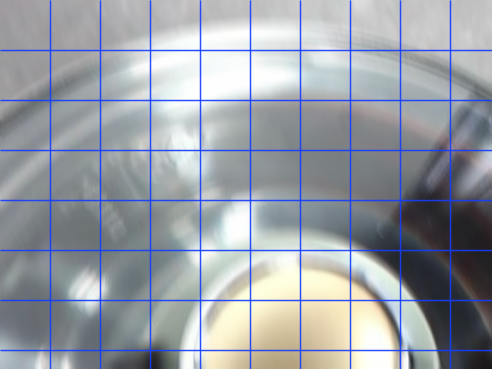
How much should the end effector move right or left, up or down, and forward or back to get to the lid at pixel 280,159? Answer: 13 millimetres left; 22 millimetres up; 101 millimetres forward.
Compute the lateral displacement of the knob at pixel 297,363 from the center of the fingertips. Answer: 4 millimetres left.
